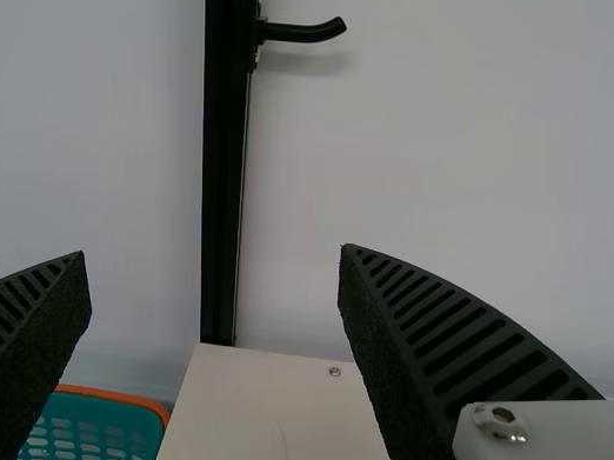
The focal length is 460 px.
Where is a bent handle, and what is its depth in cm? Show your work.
Position in the image: (304, 33)
Opposite edges: (258, 32), (346, 29)
Apparent span = sqrt((346 - 258)**2 + (32 - 29)**2) = 88 px
True span ~ 7.8 cm
Distance from the camera = focal length * true span / apparent span = 460 * 7.8 / 88 = 40.8 cm
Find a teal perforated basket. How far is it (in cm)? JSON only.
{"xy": [84, 441], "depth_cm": 56.5}
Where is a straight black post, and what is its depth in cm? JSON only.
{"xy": [224, 146], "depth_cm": 45.1}
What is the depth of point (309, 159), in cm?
49.4
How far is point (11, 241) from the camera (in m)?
0.573
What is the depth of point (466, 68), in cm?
43.7
